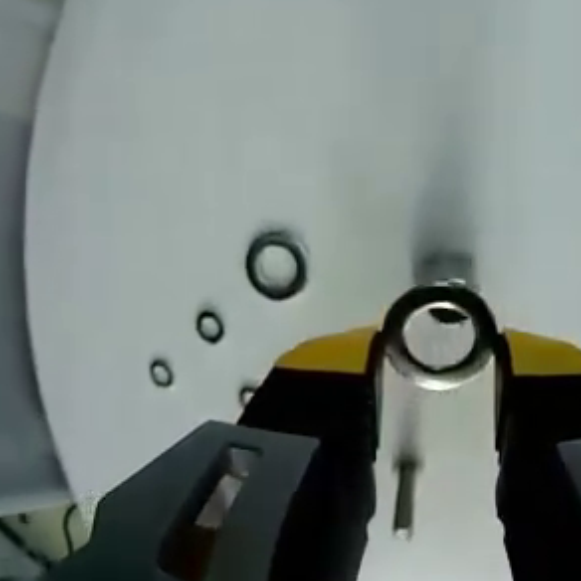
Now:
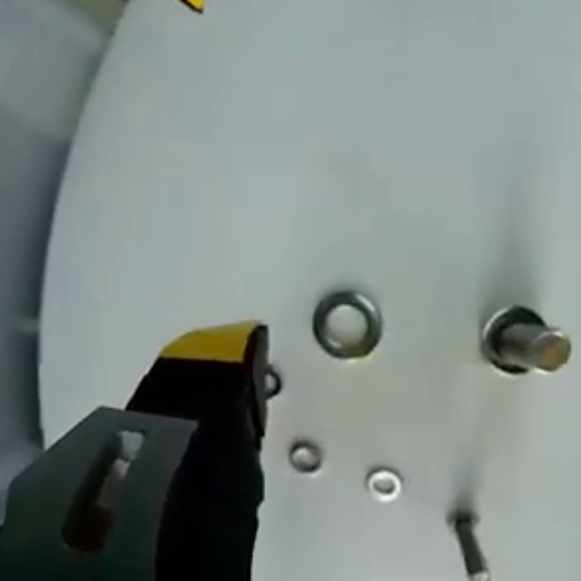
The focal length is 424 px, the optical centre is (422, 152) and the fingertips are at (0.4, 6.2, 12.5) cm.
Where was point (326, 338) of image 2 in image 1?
[258, 279]
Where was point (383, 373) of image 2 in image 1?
[314, 312]
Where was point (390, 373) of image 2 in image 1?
[322, 312]
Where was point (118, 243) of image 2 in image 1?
[79, 211]
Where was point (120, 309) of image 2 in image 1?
[88, 274]
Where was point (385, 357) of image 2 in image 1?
[316, 296]
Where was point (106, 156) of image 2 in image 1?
[63, 127]
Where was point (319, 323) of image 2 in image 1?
[251, 264]
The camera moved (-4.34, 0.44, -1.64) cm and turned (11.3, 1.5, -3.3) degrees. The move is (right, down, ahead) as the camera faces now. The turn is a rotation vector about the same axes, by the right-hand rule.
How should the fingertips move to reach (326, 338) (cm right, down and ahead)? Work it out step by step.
Match in image 1: (258, 279)
Lens distortion: large, but it mostly cancels out here
With the camera's turn undone = (258, 279) rotated by (-11.3, -1.5, 3.3) degrees = (221, 368)
Parallax in x = 221 - 326 = -105 px
Pixels from centre = 221 - 422 = -201 px
Depth = (focal length * move right - pixels from centre * move ahead) / parallax = (424 * (-4.34) - (-201) * (-1.64)) / (-105) = (-1840.16 - 329.64) / (-105) = -2169.8 / (-105) = 20.7 cm
Right of the camera ~ -5.1 cm
Down from the camera ~ 10.0 cm
Offset = (right, down, depth) - fingertips = (-5.1, 10.0, 20.7) - (0.4, 6.2, 12.5) = (-5.5, 3.8, 8.2) cm
Would the fingertips close on that exact spot? no
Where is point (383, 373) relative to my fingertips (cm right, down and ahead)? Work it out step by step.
Match in image 1: (314, 312)
Lens distortion: large, but it mostly cancels out here
With the camera's turn undone = (314, 312) rotated by (-11.3, -1.5, 3.3) degrees = (278, 410)
Parallax in x = 278 - 383 = -105 px
Pixels from centre = 278 - 422 = -144 px
Depth = (focal length * move right - pixels from centre * move ahead) / parallax = (424 * (-4.34) - (-144) * (-1.64)) / (-105) = (-1840.16 - 236.16) / (-105) = -2076.32 / (-105) = 19.8 cm
Right of the camera ~ -2.0 cm
Down from the camera ~ 11.5 cm
Offset = (right, down, depth) - fingertips = (-2.0, 11.5, 19.8) - (0.4, 6.2, 12.5) = (-2.4, 5.3, 7.3) cm
Would the fingertips close on that exact spot? no
